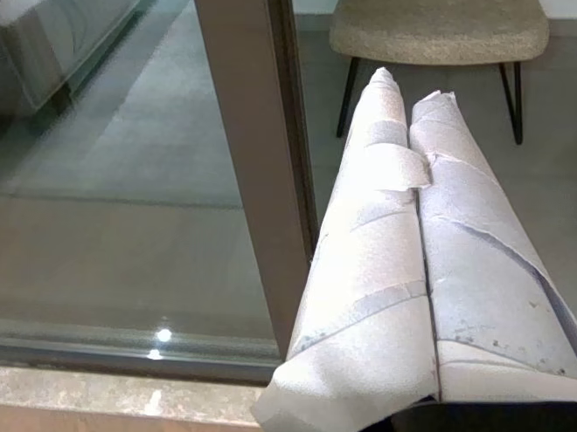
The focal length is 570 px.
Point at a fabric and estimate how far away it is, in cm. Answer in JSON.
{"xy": [455, 16], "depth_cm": 157.9}
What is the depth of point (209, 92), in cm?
69.1
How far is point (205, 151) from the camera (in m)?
0.761
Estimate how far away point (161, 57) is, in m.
0.662
